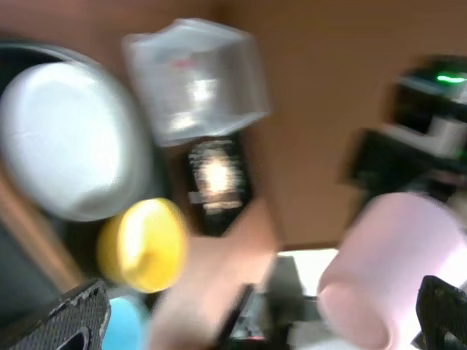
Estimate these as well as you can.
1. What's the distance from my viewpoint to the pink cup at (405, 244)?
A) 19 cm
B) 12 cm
A
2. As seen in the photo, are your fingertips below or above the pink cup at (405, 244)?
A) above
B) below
B
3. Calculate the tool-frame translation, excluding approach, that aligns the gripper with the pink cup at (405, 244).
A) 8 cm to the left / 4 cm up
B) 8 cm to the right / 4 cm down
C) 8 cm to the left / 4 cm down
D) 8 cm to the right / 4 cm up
B
